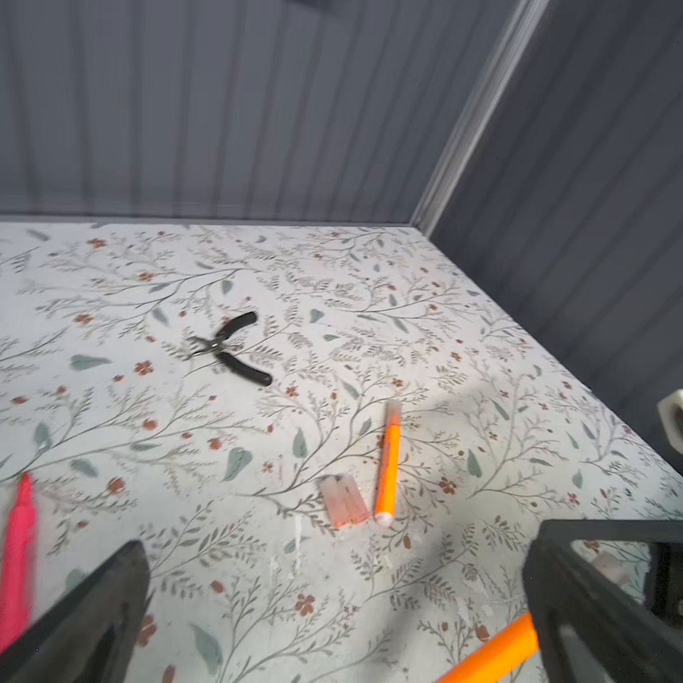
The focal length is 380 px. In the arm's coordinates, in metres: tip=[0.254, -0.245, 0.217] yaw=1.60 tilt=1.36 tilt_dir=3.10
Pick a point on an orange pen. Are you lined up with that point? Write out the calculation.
Orange pen: pixel (390, 447)
Spot straight below the gripper: below the image
Offset right in the image ~ 0.123 m
Offset up in the image ~ 0.191 m
Image right, in the arm's axes = (cos(yaw), sin(yaw)) = (cos(1.60), sin(1.60)) = (-0.029, 1.000)
Image up, in the arm's axes = (-sin(yaw), cos(yaw)) = (-1.000, -0.029)
Move = offset right * image right + offset up * image up = 0.123 * (-0.029, 1.000) + 0.191 * (-1.000, -0.029) = (-0.195, 0.117) m
New position = tip + move = (0.254, -0.245) + (-0.195, 0.117) = (0.059, -0.128) m
Length of the move = sqrt((-0.195)**2 + 0.117**2) = 0.227 m
Lined up (within 0.02 m)? 0.227 >= 0.02, so no
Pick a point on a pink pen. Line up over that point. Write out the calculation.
Pink pen: pixel (18, 560)
Spot straight below the gripper: below the image
Offset right in the image ~ -0.133 m
Offset up in the image ~ 0.060 m
Image right, in the arm's axes = (cos(yaw), sin(yaw)) = (cos(1.60), sin(1.60)) = (-0.029, 1.000)
Image up, in the arm's axes = (-sin(yaw), cos(yaw)) = (-1.000, -0.029)
Move = offset right * image right + offset up * image up = -0.133 * (-0.029, 1.000) + 0.060 * (-1.000, -0.029) = (-0.056, -0.135) m
New position = tip + move = (0.254, -0.245) + (-0.056, -0.135) = (0.198, -0.380) m
Length of the move = sqrt((-0.056)**2 + (-0.135)**2) = 0.146 m
Already lined up (within 0.02 m)? 0.146 >= 0.02, so no
